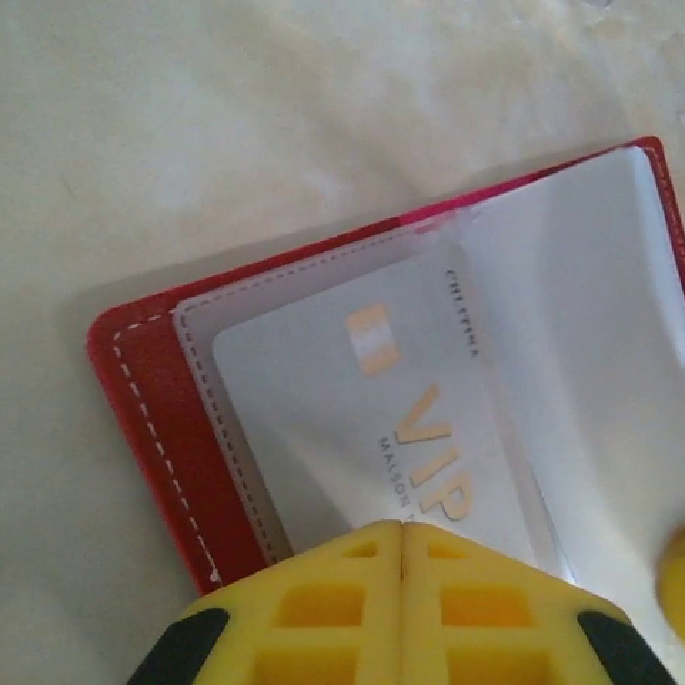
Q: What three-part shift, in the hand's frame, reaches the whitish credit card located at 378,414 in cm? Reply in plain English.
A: Should be 0.4 cm to the left, 1.7 cm up and 1.6 cm forward.
